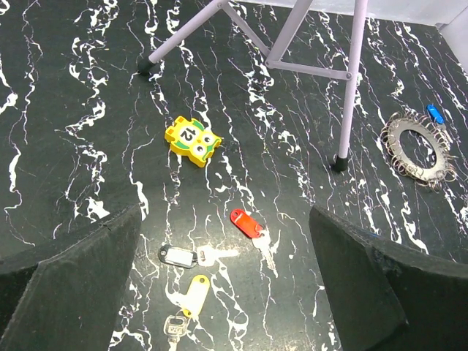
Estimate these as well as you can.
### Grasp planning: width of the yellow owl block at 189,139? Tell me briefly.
Maybe 0.068m.

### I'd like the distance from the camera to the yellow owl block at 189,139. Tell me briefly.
Approximately 0.400m.

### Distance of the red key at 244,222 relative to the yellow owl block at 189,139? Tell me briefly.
Roughly 0.138m.

